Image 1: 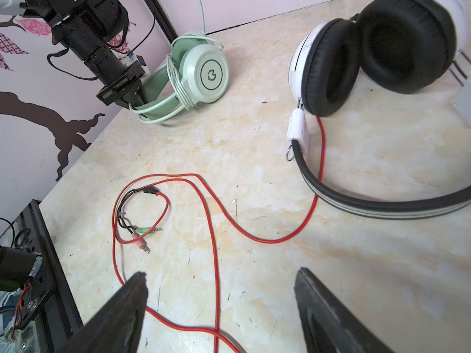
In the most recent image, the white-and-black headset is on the right.
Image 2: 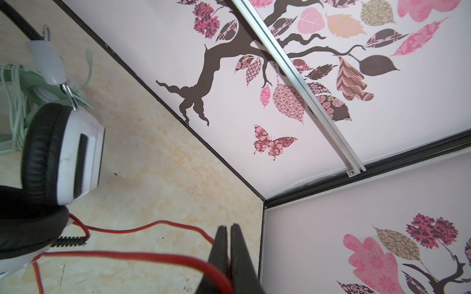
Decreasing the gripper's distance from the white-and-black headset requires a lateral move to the left.
